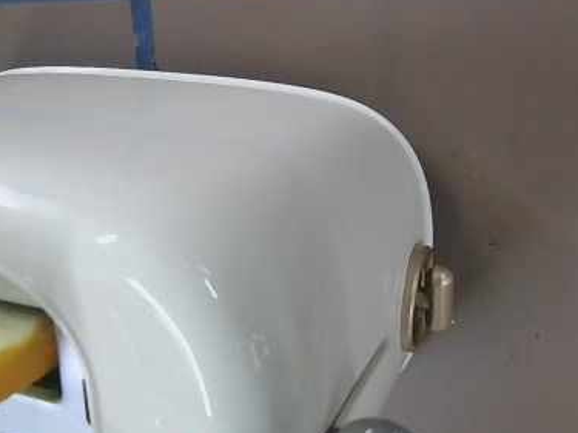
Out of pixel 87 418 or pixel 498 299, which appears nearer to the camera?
pixel 87 418

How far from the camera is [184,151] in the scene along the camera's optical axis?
0.196 metres

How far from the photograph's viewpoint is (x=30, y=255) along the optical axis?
0.161m

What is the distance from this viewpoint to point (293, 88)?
0.933ft

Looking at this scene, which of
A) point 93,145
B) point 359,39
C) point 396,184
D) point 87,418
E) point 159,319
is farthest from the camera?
point 359,39

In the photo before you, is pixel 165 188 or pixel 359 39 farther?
pixel 359 39

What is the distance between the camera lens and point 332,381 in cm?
19.0

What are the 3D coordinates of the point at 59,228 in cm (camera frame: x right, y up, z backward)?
(-5.1, -0.3, -15.9)

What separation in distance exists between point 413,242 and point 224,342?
120mm

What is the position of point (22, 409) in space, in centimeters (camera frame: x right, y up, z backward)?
(-6.8, -4.9, -18.3)

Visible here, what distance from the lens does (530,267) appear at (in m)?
0.283

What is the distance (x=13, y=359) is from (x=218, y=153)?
7.5cm

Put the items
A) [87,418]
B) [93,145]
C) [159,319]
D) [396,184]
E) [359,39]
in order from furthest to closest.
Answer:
1. [359,39]
2. [396,184]
3. [93,145]
4. [87,418]
5. [159,319]

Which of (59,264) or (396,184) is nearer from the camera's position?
(59,264)

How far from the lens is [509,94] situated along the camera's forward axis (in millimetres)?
266

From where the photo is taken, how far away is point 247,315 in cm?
16.1

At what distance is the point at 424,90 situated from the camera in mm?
277

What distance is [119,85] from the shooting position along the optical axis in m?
0.284

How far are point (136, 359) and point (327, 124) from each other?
11.6 cm

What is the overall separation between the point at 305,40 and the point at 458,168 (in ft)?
0.263

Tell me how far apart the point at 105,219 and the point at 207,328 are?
0.033 m

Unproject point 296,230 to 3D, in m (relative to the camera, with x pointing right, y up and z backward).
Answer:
(0.002, -0.004, -0.187)

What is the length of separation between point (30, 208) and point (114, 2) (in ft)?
0.589
